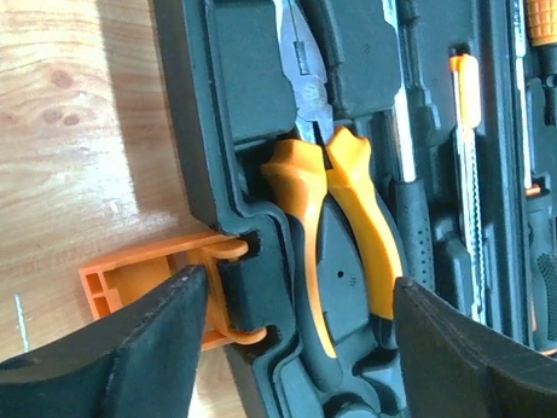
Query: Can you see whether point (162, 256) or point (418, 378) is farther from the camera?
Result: point (162, 256)
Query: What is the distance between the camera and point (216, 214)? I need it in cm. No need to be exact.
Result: 13
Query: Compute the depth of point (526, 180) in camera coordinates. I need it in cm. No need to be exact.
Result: 22
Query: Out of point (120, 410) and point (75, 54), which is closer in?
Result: point (120, 410)
